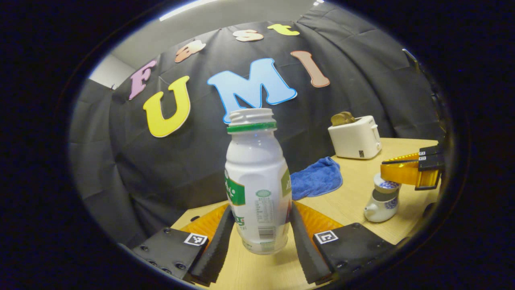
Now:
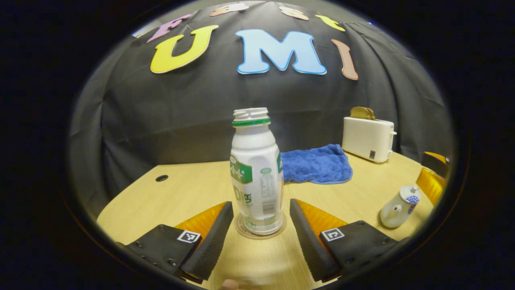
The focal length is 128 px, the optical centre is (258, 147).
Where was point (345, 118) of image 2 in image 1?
[329, 129]
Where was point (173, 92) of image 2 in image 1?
[180, 151]
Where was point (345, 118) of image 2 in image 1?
[328, 129]
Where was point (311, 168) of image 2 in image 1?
[305, 186]
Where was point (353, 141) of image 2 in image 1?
[342, 147]
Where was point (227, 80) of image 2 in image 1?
[220, 133]
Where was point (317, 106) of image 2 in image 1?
[299, 129]
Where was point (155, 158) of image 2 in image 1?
[185, 205]
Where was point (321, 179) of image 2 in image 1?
[315, 192]
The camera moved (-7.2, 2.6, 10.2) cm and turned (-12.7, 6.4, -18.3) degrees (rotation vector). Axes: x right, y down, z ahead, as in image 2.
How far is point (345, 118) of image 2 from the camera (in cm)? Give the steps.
Same point in image 1: (328, 129)
Lens distortion: too large to triangulate
Depth ≈ 46.4 cm
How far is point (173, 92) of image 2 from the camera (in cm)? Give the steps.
Same point in image 1: (180, 151)
Lens distortion: too large to triangulate
Depth ≈ 39.5 cm
